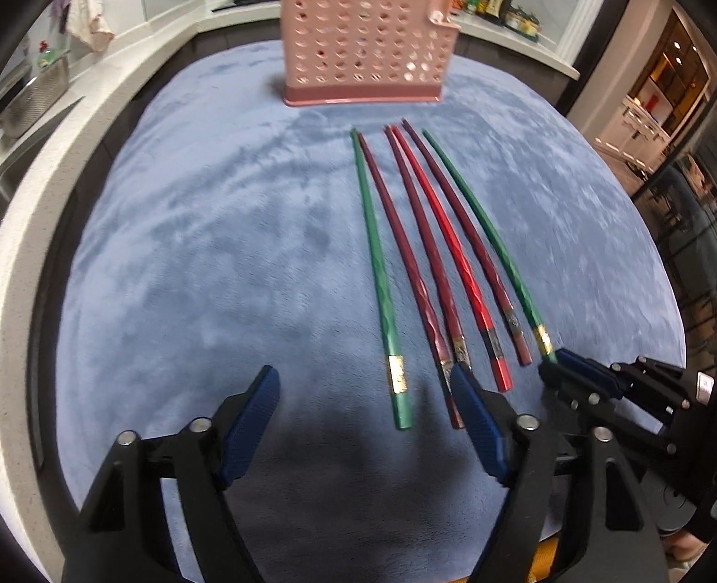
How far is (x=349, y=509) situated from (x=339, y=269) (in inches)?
5.37

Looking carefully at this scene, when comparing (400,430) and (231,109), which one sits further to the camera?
(231,109)

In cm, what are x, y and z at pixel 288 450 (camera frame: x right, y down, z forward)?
(-3.6, 8.1, 12.5)

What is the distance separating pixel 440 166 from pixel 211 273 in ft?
0.64

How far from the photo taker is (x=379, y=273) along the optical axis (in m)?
0.17

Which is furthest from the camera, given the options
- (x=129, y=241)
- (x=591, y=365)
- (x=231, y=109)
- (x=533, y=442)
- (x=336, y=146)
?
(x=231, y=109)

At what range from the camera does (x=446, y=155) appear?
0.23m

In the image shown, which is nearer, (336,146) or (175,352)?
(175,352)

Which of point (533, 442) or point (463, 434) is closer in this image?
point (533, 442)

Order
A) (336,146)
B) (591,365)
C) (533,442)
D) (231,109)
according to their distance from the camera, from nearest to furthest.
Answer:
(533,442)
(591,365)
(336,146)
(231,109)

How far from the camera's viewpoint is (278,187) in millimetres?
192

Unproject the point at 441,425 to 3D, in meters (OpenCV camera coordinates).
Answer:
(0.045, 0.073, 0.137)

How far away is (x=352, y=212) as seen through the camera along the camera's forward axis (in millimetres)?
187

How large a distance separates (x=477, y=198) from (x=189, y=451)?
9.39 inches

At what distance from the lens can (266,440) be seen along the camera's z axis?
0.13 metres

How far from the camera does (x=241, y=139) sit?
21.5cm

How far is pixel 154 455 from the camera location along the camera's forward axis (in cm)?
6.1

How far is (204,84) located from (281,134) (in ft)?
0.72

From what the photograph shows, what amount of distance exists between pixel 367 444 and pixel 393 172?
19.1 cm

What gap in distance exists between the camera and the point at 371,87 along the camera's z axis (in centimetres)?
24.3

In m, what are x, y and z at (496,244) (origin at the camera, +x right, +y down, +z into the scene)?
(0.101, -0.034, 0.188)

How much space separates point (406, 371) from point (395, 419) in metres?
0.03

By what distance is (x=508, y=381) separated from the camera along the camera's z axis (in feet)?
0.48
